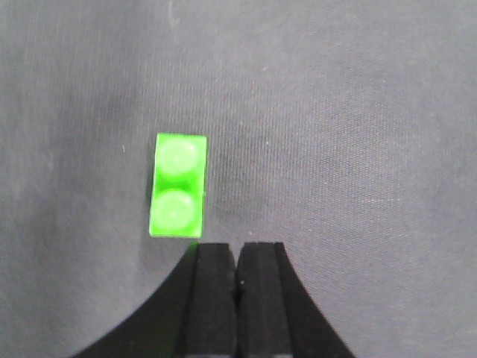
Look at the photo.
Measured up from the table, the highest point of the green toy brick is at 4.0 centimeters.
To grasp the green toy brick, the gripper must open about 3.0 centimeters.
